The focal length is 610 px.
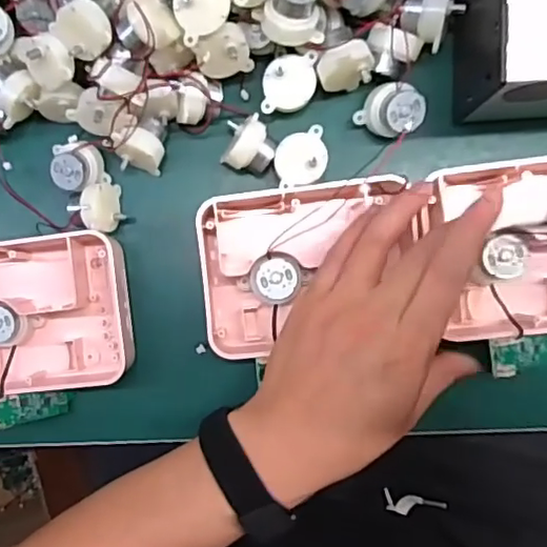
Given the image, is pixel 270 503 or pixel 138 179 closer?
pixel 270 503

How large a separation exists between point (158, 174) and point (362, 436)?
0.216m

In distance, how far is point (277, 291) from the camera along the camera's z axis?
0.375 metres

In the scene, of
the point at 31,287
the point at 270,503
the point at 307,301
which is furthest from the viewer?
the point at 31,287

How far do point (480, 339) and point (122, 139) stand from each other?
24.5cm

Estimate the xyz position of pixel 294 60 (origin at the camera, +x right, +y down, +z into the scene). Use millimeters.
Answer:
(10, -129, 389)

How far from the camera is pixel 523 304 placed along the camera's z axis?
16.23 inches

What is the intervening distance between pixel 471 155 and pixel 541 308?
10.5 centimetres

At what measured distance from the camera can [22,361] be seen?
1.298 feet

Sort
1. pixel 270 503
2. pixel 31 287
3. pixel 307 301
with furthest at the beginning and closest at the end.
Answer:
pixel 31 287 > pixel 307 301 > pixel 270 503

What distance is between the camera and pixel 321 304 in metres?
0.333

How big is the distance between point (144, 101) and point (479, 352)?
24.9cm

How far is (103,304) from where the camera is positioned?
402mm

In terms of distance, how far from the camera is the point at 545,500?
20.04 inches

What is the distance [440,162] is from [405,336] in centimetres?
15.3

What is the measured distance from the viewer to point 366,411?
1.018 feet

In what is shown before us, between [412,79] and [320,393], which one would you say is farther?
[412,79]

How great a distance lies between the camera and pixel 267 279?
0.374 m

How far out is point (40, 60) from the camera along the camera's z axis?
1.187ft

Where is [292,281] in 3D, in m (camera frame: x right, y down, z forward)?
(0.010, 0.006, 0.376)

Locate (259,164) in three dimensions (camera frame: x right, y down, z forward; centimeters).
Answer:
(-1.1, -6.8, 39.3)

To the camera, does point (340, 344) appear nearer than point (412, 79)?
Yes

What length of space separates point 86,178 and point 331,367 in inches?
7.93
